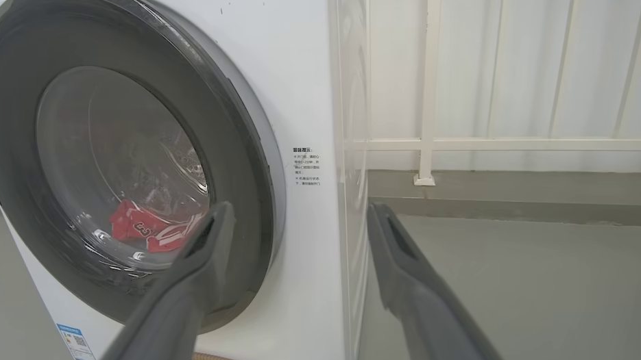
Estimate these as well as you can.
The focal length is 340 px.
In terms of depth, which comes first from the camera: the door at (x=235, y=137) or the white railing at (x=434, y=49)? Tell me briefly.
The nearer one is the door.

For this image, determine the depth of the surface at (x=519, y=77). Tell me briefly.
I'd say 122 centimeters.

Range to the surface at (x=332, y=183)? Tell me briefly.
Approximately 39 centimeters.

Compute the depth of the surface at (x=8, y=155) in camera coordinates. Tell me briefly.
I'd estimate 44 centimeters.

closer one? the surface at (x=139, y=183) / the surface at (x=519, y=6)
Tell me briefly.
The surface at (x=139, y=183) is the nearer one.

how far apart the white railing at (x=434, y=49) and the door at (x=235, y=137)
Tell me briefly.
Looks like 108 centimeters.

